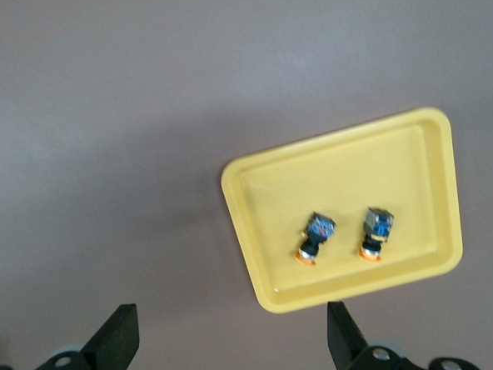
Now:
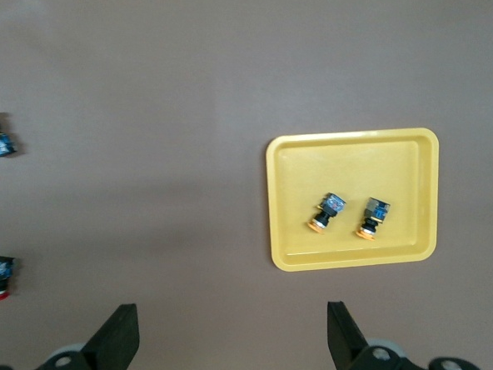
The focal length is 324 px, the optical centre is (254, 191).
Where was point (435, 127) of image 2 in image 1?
[444, 102]
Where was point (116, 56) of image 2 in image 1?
[8, 101]
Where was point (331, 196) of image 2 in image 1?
[316, 218]
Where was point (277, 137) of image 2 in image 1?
[232, 162]
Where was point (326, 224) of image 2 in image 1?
[315, 253]
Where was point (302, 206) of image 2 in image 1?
[284, 232]
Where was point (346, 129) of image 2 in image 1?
[322, 129]
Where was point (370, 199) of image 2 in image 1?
[369, 210]
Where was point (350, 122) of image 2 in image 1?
[324, 118]
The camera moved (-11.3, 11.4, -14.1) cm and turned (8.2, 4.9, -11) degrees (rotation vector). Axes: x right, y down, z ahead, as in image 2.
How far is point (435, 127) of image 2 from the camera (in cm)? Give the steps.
Match in image 1: (444, 102)
Lens distortion: small
Corrected for the turn = (444, 102) rotated by (-8.2, -4.9, 11) degrees = (413, 185)
Disparity in y = 185 − 127 = 58 px
Pixels from centre = 185 − 191 = -6 px
Depth = (focal length × move down − pixels from centre × move ahead) ÷ disparity = (324 × 11.4 − (-6) × (-14.1)) ÷ 58 = (3693.6 − 84.6) ÷ 58 = 3609 ÷ 58 = 62.2 cm
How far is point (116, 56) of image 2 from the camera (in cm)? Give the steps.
Match in image 1: (8, 101)
Lens distortion: small
Corrected for the turn = (8, 101) rotated by (-8.2, -4.9, 11) degrees = (-9, 96)
Disparity in x = -9 − 116 = -125 px
Pixels from centre = -9 − 254 = -263 px
Depth = (focal length × move right − pixels from centre × move ahead) ÷ disparity = (324 × (-11.3) − (-263) × (-14.1)) ÷ (-125) = (-3661.2 − 3708.3) ÷ (-125) = -7369.5 ÷ (-125) = 59.0 cm
